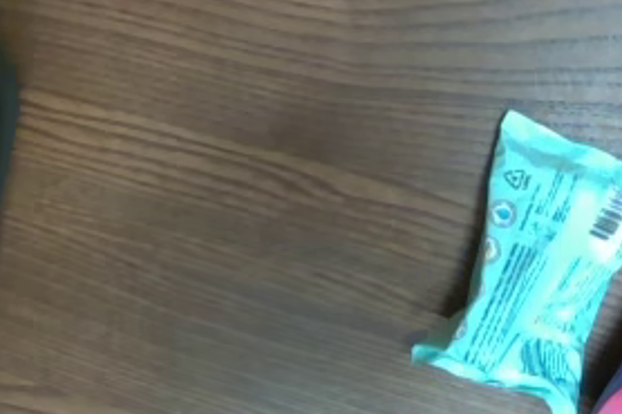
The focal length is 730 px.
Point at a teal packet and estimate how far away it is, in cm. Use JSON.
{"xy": [576, 209], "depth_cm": 32.8}
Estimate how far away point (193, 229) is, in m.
0.388
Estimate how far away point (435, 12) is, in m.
0.353
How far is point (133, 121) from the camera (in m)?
0.388
